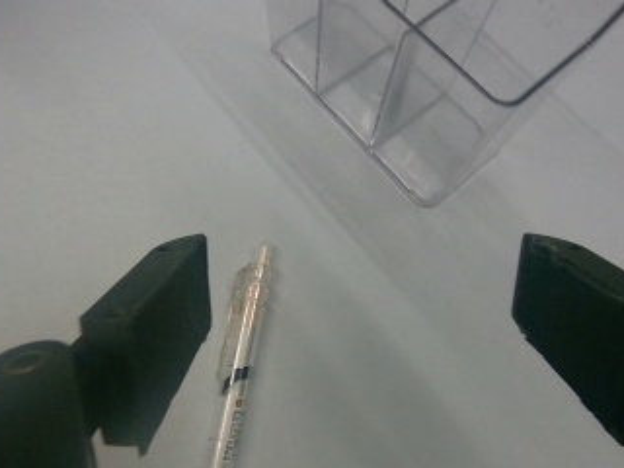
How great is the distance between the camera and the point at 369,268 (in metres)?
0.198

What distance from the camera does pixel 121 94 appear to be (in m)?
0.224

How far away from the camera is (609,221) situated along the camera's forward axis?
0.680ft

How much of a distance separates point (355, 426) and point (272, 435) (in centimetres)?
3.5

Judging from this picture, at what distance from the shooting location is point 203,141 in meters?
0.216

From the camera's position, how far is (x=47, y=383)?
0.058 meters

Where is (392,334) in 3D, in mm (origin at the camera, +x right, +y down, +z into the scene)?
(36, 45, 188)

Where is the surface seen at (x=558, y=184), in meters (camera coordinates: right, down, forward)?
(0.127, -0.026, 0.213)

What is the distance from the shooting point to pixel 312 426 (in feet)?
0.578

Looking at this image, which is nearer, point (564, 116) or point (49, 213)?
point (49, 213)

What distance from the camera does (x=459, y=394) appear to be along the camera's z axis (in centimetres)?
18.1

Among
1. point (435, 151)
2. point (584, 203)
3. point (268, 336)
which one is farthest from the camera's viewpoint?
point (584, 203)

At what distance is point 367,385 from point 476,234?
8.8 cm

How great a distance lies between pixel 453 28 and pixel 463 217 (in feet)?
0.385

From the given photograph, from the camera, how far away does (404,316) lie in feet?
0.626

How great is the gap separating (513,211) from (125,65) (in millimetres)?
217

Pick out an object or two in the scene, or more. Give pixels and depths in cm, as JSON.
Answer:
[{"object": "pen", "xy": [240, 357], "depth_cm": 18.3}]

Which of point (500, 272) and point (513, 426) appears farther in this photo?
point (500, 272)
